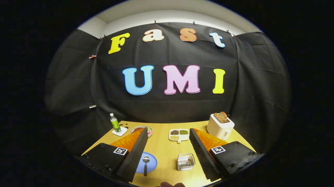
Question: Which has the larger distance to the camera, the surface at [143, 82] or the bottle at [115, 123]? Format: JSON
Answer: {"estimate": "surface at [143, 82]"}

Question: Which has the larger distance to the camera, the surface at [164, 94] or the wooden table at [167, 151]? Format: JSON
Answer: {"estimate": "surface at [164, 94]"}

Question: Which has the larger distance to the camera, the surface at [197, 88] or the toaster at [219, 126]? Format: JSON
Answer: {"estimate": "surface at [197, 88]"}

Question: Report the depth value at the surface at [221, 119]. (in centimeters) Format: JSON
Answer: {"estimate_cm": 45.6}

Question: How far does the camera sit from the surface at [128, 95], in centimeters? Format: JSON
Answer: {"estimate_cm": 81.6}

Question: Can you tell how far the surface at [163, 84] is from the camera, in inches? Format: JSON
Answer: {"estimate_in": 31.1}

